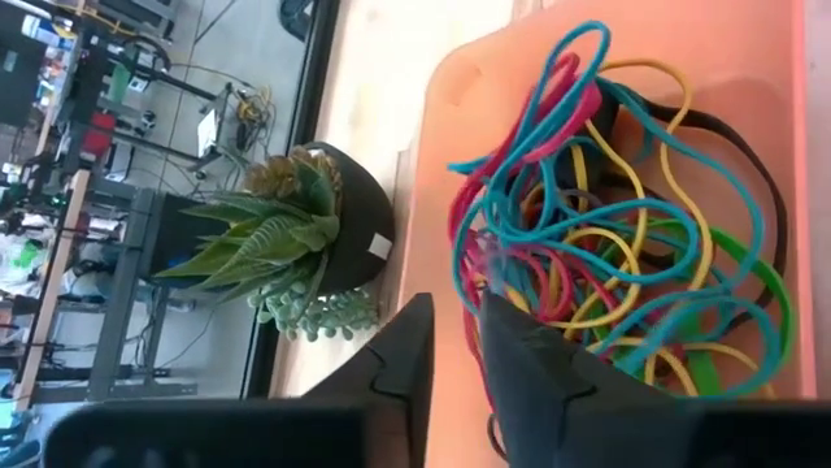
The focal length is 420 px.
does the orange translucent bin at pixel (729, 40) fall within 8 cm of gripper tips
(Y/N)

N

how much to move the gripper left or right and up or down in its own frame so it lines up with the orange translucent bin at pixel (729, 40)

11.3 cm right, 7.3 cm up

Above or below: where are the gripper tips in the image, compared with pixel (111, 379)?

above

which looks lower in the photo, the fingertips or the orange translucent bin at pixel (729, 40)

the fingertips

